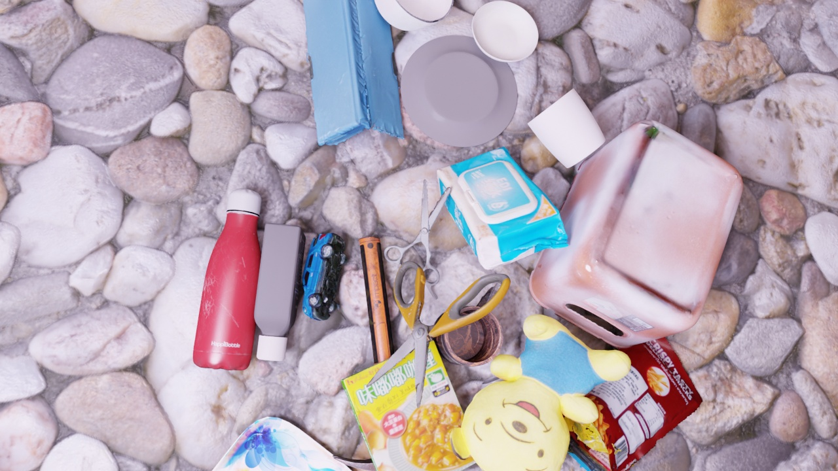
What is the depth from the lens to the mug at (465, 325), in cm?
79.9
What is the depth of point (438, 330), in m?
0.738
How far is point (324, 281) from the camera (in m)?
0.796
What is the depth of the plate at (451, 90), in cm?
89.7
